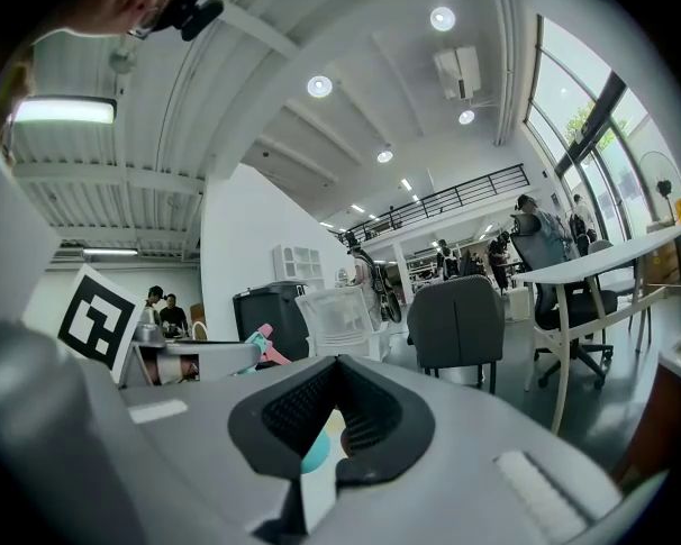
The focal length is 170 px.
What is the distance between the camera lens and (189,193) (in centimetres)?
157.1

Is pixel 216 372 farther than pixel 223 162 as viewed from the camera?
No

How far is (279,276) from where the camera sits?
2858 mm

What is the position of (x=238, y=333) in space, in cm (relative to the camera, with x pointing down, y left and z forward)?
(56.2, 93.6, 137.5)

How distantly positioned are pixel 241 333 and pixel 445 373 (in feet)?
5.97

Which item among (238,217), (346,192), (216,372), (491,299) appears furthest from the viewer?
(346,192)

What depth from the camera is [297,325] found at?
1.40m

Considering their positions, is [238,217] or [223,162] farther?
[238,217]

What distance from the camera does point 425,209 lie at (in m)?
5.05

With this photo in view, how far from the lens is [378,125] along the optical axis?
13.301ft

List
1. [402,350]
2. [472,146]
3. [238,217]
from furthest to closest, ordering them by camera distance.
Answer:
[472,146], [238,217], [402,350]

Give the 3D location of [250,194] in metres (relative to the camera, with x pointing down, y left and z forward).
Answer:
(-1.414, 1.638, 2.707)

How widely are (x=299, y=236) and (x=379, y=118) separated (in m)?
4.17

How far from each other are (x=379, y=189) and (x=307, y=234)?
12.376 feet

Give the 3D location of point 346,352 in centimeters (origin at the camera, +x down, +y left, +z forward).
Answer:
(48.4, -3.9, 97.3)

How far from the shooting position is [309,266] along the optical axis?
335.8 centimetres

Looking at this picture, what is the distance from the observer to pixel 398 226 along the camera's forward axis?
19.176ft

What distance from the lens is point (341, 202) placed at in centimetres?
684.4

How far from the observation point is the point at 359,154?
17.719 feet

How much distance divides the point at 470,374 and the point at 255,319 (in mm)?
1804

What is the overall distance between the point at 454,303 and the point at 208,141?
2393 mm

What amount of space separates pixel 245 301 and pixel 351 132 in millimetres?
5675

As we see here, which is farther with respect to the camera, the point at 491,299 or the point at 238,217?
the point at 238,217
